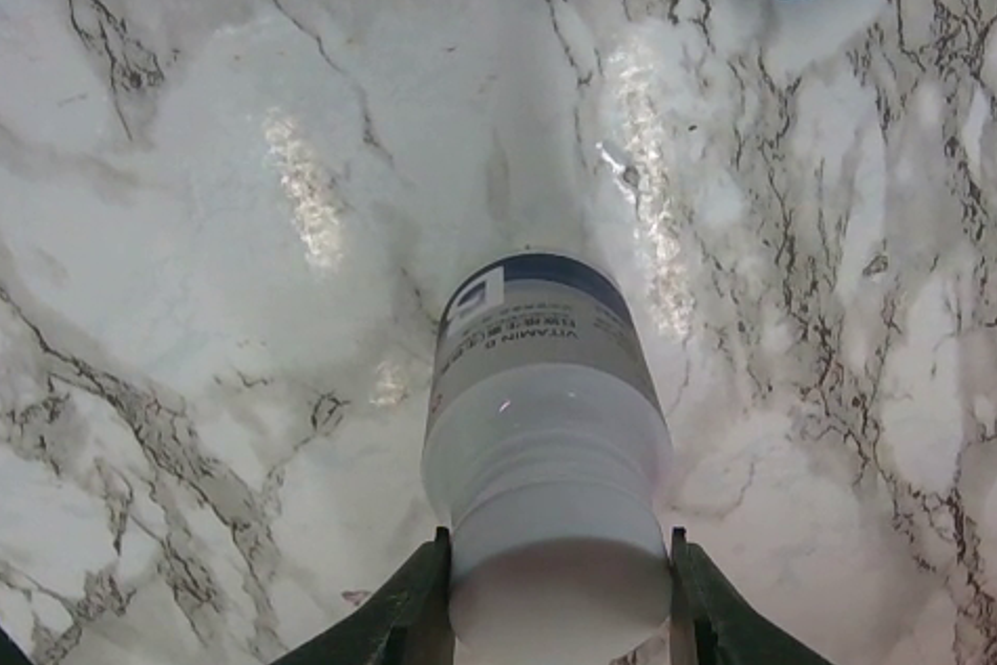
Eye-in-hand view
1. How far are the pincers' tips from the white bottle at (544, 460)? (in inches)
0.8 in in a straight line.
